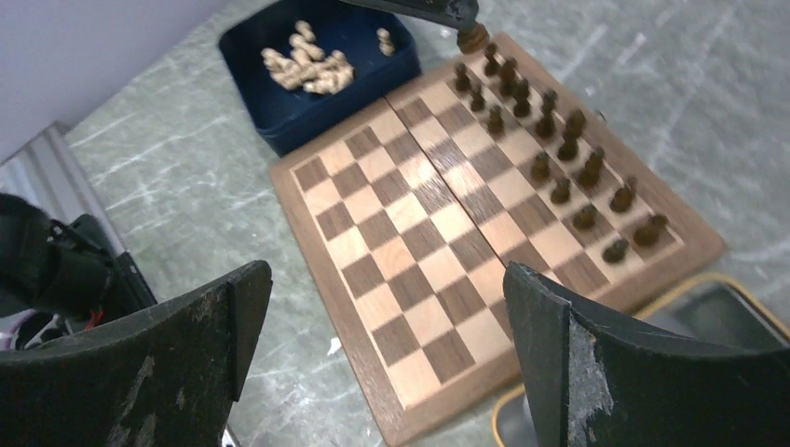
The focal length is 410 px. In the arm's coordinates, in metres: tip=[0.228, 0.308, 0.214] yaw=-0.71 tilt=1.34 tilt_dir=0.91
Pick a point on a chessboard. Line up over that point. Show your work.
Chessboard: pixel (431, 195)
Spot straight below the gripper: (445, 351)
Gap right in the image ≈ -0.006 m
Gap up in the image ≈ 0.133 m
Image right, in the arm's axes = (cos(yaw), sin(yaw)) = (cos(-0.71), sin(-0.71)) = (0.758, -0.652)
Image up, in the arm's axes = (-sin(yaw), cos(yaw)) = (0.652, 0.758)
Move = gap right × image right + gap up × image up = -0.006 × (0.758, -0.652) + 0.133 × (0.652, 0.758) = (0.082, 0.105) m
Goal = tip + move = (0.228, 0.308) + (0.082, 0.105) = (0.310, 0.413) m
Length of the move = √(0.082² + 0.105²) = 0.133 m
Lined up before the move (within 0.02 m)? 0.133 ≥ 0.02, so no
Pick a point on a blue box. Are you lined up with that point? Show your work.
Blue box: pixel (390, 72)
Spot straight below the gripper: (445, 351)
Gap right in the image ≈ -0.039 m
Gap up in the image ≈ 0.263 m
Image right, in the arm's axes = (cos(yaw), sin(yaw)) = (cos(-0.71), sin(-0.71)) = (0.758, -0.652)
Image up, in the arm's axes = (-sin(yaw), cos(yaw)) = (0.652, 0.758)
Move = gap right × image right + gap up × image up = -0.039 × (0.758, -0.652) + 0.263 × (0.652, 0.758) = (0.142, 0.225) m
Goal = tip + move = (0.228, 0.308) + (0.142, 0.225) = (0.370, 0.533) m
Length of the move = √(0.142² + 0.225²) = 0.266 m
Lined up (within 0.02 m)? 0.266 ≥ 0.02, so no
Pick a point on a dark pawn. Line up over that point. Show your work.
Dark pawn: pixel (613, 255)
Spot straight below the gripper: (445, 351)
Gap right in the image ≈ 0.127 m
Gap up in the image ≈ 0.061 m
Image right, in the arm's axes = (cos(yaw), sin(yaw)) = (cos(-0.71), sin(-0.71)) = (0.758, -0.652)
Image up, in the arm's axes = (-sin(yaw), cos(yaw)) = (0.652, 0.758)
Move = gap right × image right + gap up × image up = 0.127 × (0.758, -0.652) + 0.061 × (0.652, 0.758) = (0.136, -0.037) m
Goal = tip + move = (0.228, 0.308) + (0.136, -0.037) = (0.364, 0.271) m
Length of the move = √(0.136² + (-0.037)²) = 0.141 m
Lined up before the move (within 0.02 m)? 0.141 ≥ 0.02, so no
